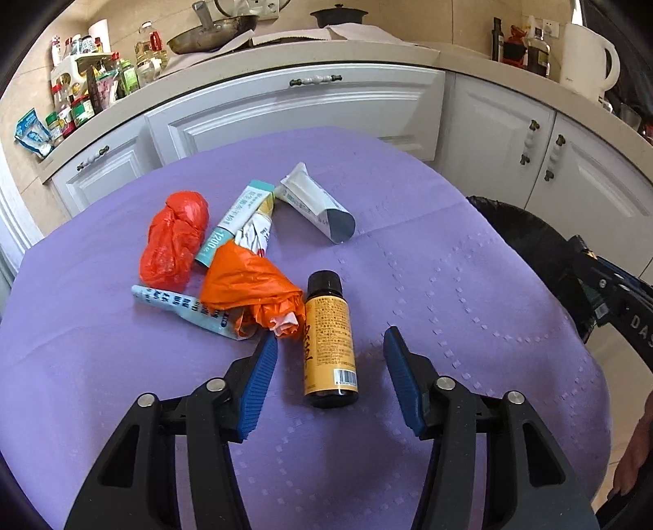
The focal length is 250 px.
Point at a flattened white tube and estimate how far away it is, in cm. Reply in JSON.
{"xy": [314, 204], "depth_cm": 15.9}
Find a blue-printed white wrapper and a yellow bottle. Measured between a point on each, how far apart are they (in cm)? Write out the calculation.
Blue-printed white wrapper: at (183, 310), depth ~ 12.7 cm
Yellow bottle: at (328, 342), depth ~ 10.7 cm
Offset in the image plane ~ 8.4 cm
Depth offset = 12.7 - 10.7 = 2.0 cm
Straight-line distance = sqrt(offset in the image plane**2 + depth offset**2) = sqrt(8.4**2 + 2.0**2) = 8.6 cm
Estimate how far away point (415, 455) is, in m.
0.086
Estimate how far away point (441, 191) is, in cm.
21.2
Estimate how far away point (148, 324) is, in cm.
13.8
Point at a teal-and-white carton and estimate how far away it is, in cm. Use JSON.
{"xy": [236, 222], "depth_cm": 17.2}
